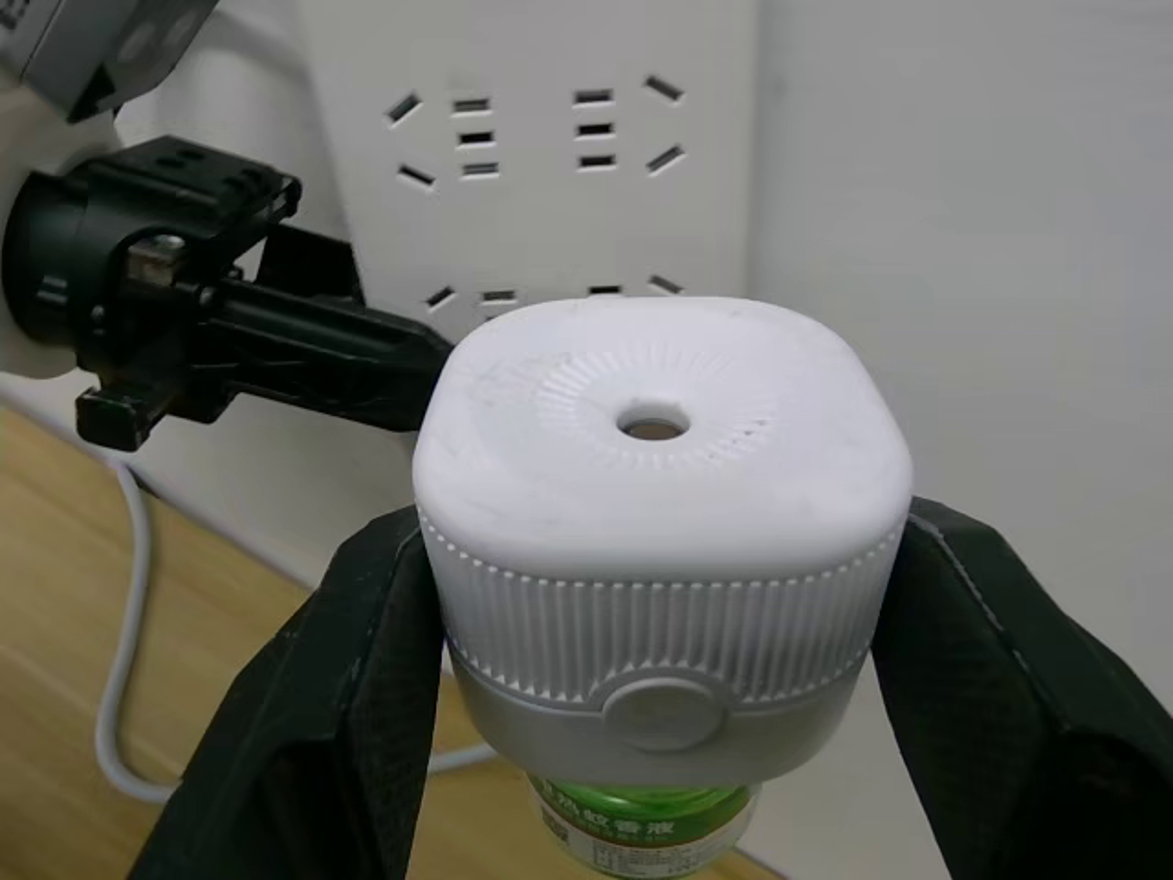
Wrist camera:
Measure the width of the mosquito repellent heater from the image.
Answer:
Roughly 5 centimetres
